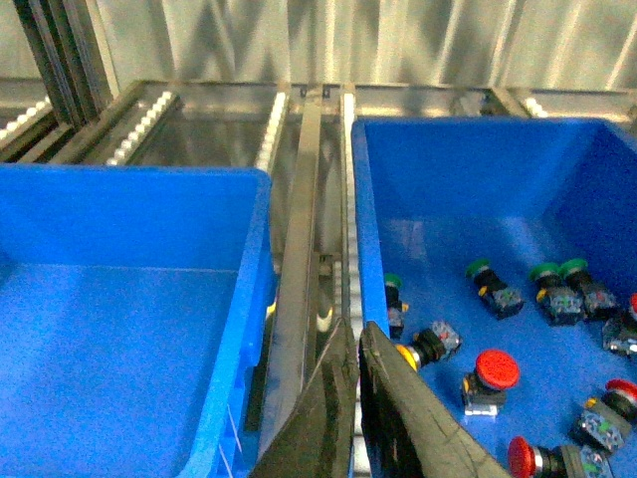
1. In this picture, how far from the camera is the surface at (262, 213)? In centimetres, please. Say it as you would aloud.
forty-one centimetres
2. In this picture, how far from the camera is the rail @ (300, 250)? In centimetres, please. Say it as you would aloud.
fifty-four centimetres
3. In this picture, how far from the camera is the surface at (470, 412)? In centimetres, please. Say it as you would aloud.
thirty-nine centimetres
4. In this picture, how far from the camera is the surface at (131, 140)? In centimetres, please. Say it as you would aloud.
eighty-four centimetres
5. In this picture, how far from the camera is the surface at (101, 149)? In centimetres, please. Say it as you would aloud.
eighty-two centimetres
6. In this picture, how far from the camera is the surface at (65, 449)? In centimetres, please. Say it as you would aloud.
thirty-nine centimetres
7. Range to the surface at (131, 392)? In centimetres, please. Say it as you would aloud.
forty-three centimetres
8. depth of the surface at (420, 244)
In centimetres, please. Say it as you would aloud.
sixty-two centimetres
